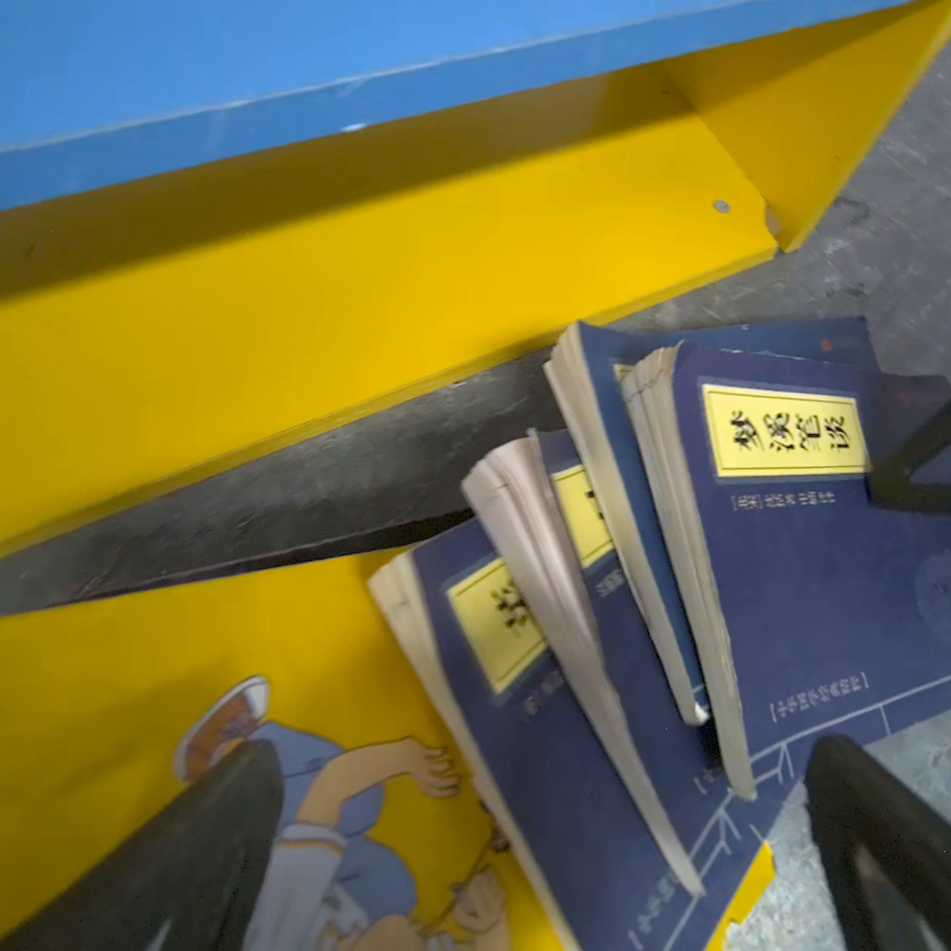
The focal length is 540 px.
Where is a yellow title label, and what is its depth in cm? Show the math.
Pixel: (780, 433)
Edges: (784, 391), (785, 475)
Span in the image = sqrt((785 - 784)^2 + (475 - 391)^2) = 84 px
Real span ≈ 2.8 cm
Distance = focal length * real span / span in the image = 540 * 2.8 / 84 = 18.0 cm
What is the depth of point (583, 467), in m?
0.179
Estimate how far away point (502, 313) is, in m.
0.274
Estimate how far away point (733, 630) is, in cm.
15.8
